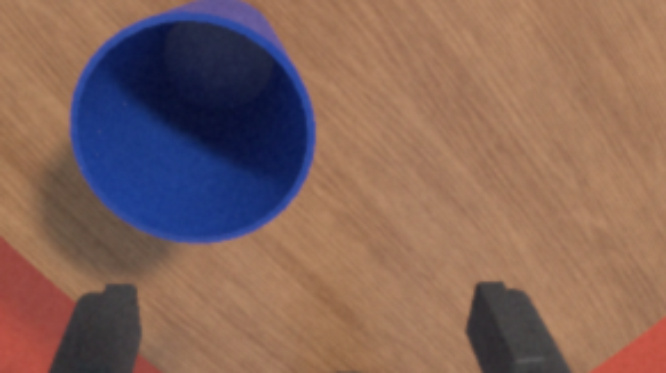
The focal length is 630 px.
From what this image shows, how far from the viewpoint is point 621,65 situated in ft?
1.13

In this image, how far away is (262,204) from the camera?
248mm

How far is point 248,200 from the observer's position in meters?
0.26

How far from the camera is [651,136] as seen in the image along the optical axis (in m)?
0.37

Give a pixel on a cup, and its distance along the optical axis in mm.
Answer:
(193, 122), 315 mm
